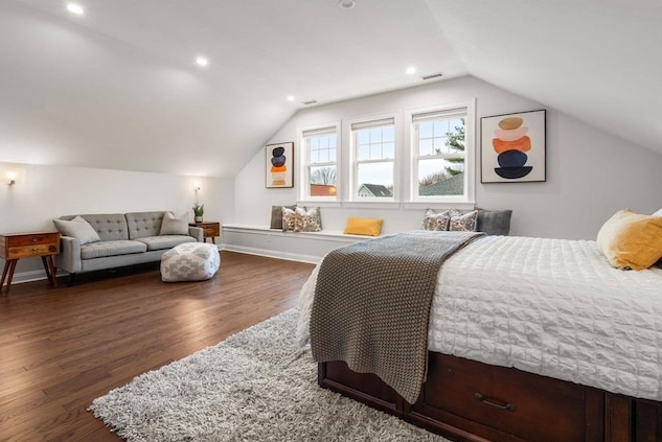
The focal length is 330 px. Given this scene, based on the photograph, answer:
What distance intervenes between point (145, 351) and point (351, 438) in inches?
61.9

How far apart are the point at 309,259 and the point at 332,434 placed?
4.01 meters

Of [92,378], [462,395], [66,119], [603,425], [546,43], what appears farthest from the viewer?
[66,119]

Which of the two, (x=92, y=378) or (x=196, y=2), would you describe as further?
(x=196, y=2)

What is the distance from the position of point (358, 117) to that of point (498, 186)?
2361 mm

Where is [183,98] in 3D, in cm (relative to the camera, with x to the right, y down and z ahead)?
(-200, -166, 454)

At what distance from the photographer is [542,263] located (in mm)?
1564

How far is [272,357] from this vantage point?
2.15m

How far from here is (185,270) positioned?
4.03 metres

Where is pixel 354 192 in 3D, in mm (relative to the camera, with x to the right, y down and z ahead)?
(383, -470, 5567)

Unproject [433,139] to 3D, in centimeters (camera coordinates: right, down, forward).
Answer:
(149, -119, 488)

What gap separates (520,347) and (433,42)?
10.7 ft

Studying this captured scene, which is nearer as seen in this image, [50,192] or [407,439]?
[407,439]

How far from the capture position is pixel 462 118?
4.64 meters

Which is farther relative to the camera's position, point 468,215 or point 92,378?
point 468,215

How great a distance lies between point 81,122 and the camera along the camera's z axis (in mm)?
4078

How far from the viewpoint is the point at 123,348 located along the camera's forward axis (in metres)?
2.31

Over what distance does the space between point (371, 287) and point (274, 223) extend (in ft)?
15.2

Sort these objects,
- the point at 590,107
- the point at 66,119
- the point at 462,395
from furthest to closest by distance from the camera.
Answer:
the point at 66,119
the point at 590,107
the point at 462,395

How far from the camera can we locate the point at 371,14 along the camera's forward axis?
292 cm

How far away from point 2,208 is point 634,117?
6609mm

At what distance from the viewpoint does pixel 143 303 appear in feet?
10.8

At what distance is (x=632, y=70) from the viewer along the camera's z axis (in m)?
2.01
